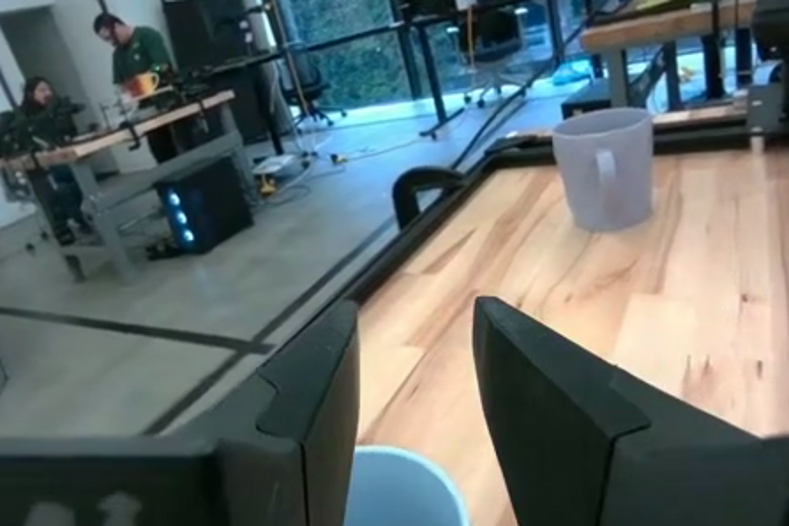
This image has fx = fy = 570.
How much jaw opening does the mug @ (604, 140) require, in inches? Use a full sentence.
The mug @ (604, 140) is approximately 3.3 inches in width.

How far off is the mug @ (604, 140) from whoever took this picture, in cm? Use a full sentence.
The depth of the mug @ (604, 140) is 51.9 centimetres.

